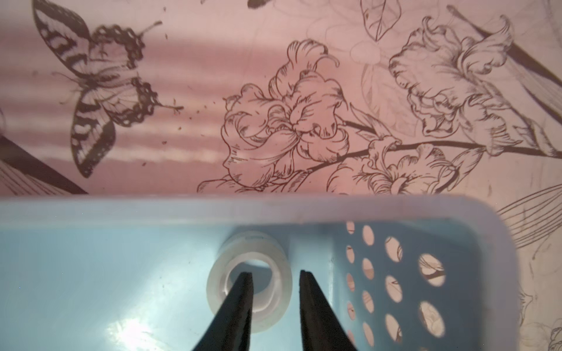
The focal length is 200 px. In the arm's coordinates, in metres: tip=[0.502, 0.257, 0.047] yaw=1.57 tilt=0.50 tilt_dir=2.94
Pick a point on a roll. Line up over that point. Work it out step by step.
Roll: pixel (248, 245)
Going straight down, the gripper lands at: (275, 272)
Error right in the picture ≈ -0.015 m
Error up in the picture ≈ 0.013 m
Picture right, in the arm's axes = (cos(yaw), sin(yaw)) = (cos(1.57), sin(1.57)) = (0.001, 1.000)
Picture up, in the arm's axes = (-sin(yaw), cos(yaw)) = (-1.000, 0.001)
Move = error right × picture right + error up × picture up = -0.015 × (0.001, 1.000) + 0.013 × (-1.000, 0.001) = (-0.013, -0.015) m
Target = tip + move = (0.502, 0.257) + (-0.013, -0.015) = (0.489, 0.242) m
Distance to move = √((-0.013)² + (-0.015)²) = 0.01985 m
Lined up already (within 0.02 m)? 0.01985 < 0.02, so yes
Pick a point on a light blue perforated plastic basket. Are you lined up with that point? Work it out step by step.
Light blue perforated plastic basket: pixel (106, 265)
Going straight down, the gripper lands at: (275, 272)
Error right in the picture ≈ -0.097 m
Error up in the picture ≈ 0.000 m
Picture right, in the arm's axes = (cos(yaw), sin(yaw)) = (cos(1.57), sin(1.57)) = (0.001, 1.000)
Picture up, in the arm's axes = (-sin(yaw), cos(yaw)) = (-1.000, 0.001)
Move = error right × picture right + error up × picture up = -0.097 × (0.001, 1.000) + 0.000 × (-1.000, 0.001) = (0.000, -0.097) m
Target = tip + move = (0.502, 0.257) + (0.000, -0.097) = (0.502, 0.160) m
Distance to move = √(0.000² + (-0.097)²) = 0.097 m
Lined up (within 0.02 m)? 0.097 ≥ 0.02, so no
